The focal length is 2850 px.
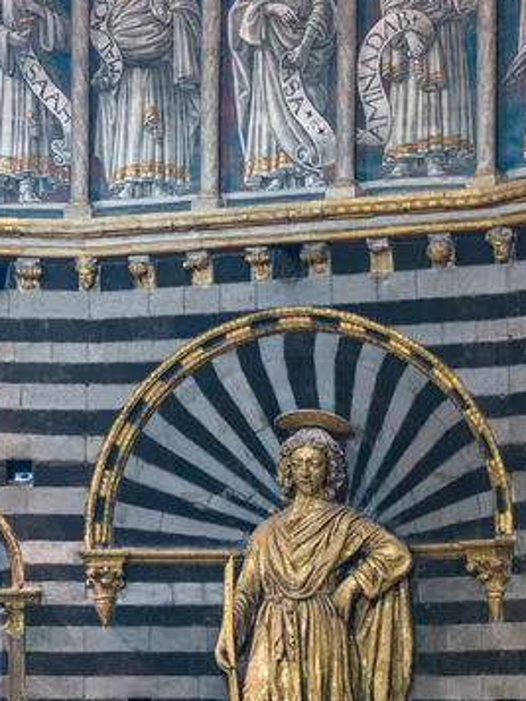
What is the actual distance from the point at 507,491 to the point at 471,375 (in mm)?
884

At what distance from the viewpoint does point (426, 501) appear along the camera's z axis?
19891 millimetres

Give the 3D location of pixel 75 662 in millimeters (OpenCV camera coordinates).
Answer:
(-1339, 2234, 20362)

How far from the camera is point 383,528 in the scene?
64.8 ft

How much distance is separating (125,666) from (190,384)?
2076 mm

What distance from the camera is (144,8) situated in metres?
21.0

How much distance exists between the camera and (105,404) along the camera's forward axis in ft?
67.7

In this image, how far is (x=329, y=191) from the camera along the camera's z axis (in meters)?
20.3

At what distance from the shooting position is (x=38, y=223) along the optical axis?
20721mm

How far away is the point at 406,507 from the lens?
1999cm

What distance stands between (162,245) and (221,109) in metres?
1.10

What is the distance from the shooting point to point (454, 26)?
66.3 ft

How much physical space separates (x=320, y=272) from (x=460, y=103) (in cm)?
156

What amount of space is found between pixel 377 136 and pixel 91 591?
3.85m

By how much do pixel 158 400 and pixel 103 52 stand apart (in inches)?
105

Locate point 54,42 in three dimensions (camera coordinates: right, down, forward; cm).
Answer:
(-155, -229, 2118)

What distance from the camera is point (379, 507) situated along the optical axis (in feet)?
65.9

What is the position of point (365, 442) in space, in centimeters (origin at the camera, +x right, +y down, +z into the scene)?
(73, 65, 2015)
